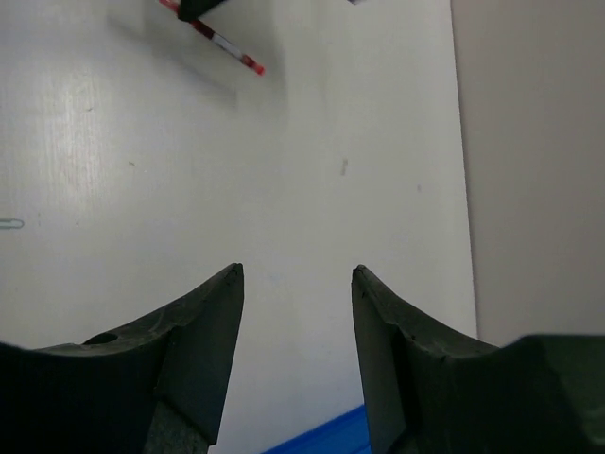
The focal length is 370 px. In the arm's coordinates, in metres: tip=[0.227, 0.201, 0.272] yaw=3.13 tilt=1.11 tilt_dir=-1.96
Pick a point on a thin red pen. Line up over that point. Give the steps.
Thin red pen: pixel (202, 28)
Where the gripper would land: (144, 268)
Offset right in the picture ≈ 0.025 m
Offset up in the picture ≈ 0.226 m
Picture right, in the arm's axes = (cos(yaw), sin(yaw)) = (cos(3.13), sin(3.13)) = (-1.000, 0.012)
Picture up, in the arm's axes = (-sin(yaw), cos(yaw)) = (-0.012, -1.000)
Move = offset right × picture right + offset up × picture up = 0.025 × (-1.000, 0.012) + 0.226 × (-0.012, -1.000) = (-0.028, -0.226) m
Target = tip + move = (0.227, 0.201) + (-0.028, -0.226) = (0.199, -0.025) m
Length of the move = √((-0.028)² + (-0.226)²) = 0.228 m
Lined up before moving (within 0.02 m)? 0.228 ≥ 0.02, so no
